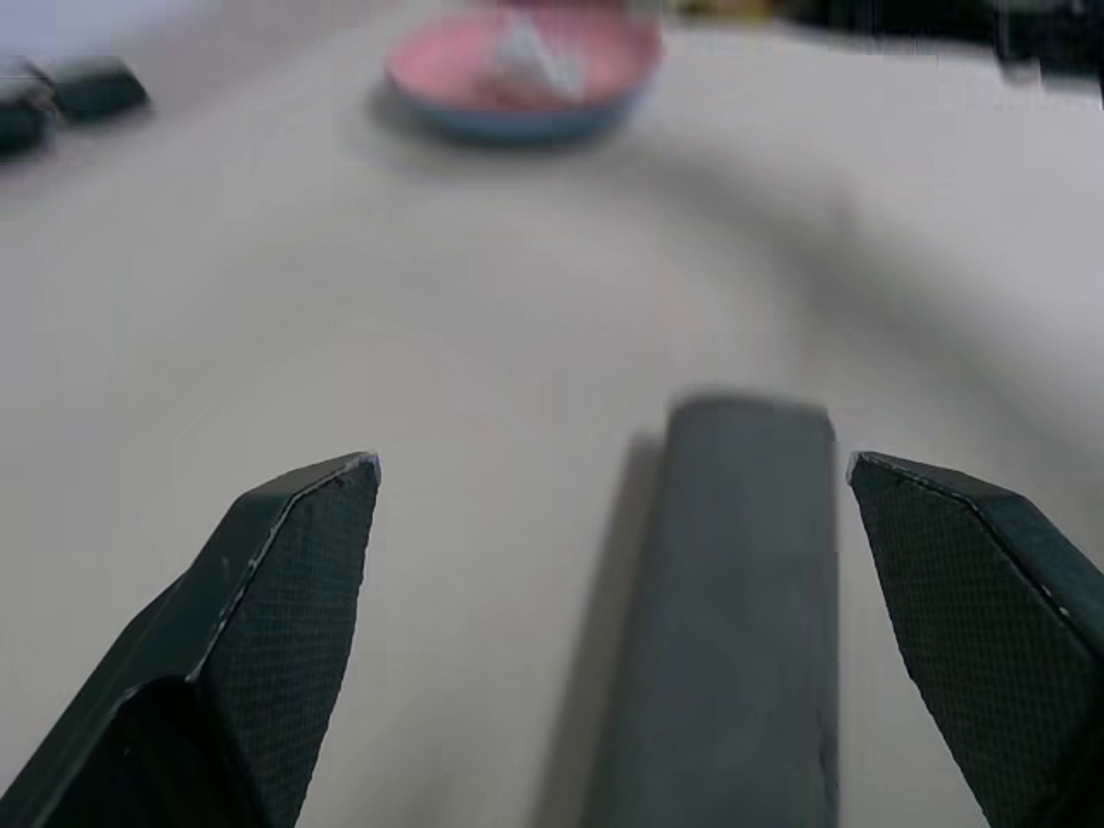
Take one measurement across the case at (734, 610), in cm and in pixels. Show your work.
Actual size ≈ 5.8 cm
Opposite edges: (627, 610), (837, 610)
Size in pixels = 837 − 627 = 210 px
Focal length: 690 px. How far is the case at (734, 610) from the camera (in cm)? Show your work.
Distance = focal length × actual size / size in pixels = 690 × 5.8 / 210 = 19.1 cm
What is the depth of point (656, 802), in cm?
15.1
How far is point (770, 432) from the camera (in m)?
0.223
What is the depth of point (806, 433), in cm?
22.3
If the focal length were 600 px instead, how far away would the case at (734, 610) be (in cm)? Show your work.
Distance = focal length × actual size / size in pixels = 600 × 5.8 / 210 = 16.6 cm
